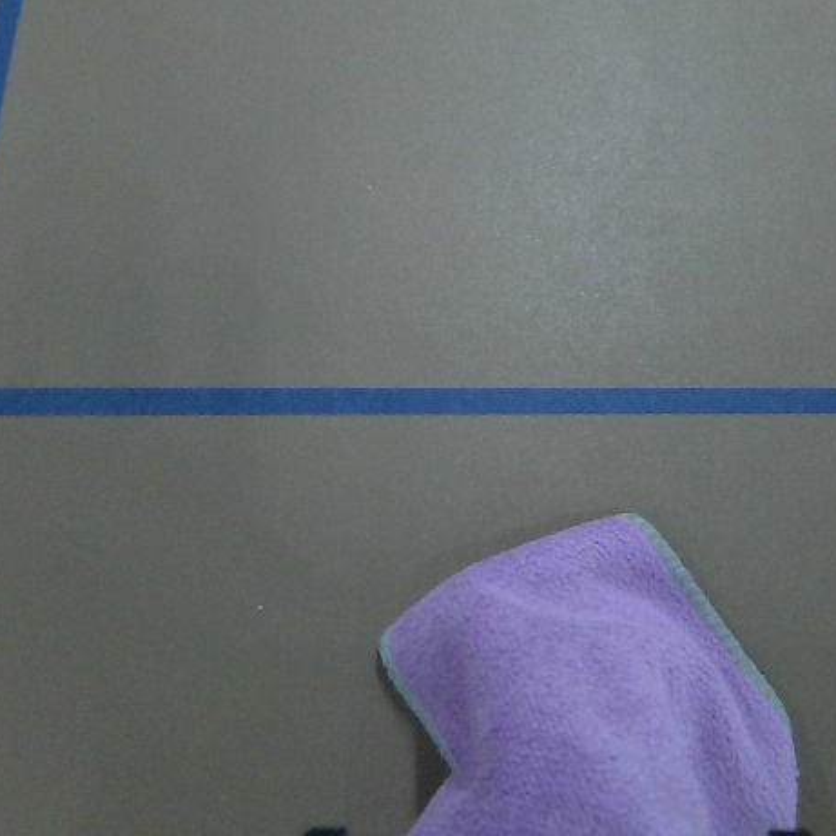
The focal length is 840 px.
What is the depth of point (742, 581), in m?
0.286
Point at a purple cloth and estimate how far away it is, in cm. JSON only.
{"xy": [588, 699], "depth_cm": 20.9}
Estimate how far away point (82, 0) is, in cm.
34.8
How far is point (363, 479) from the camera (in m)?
0.289
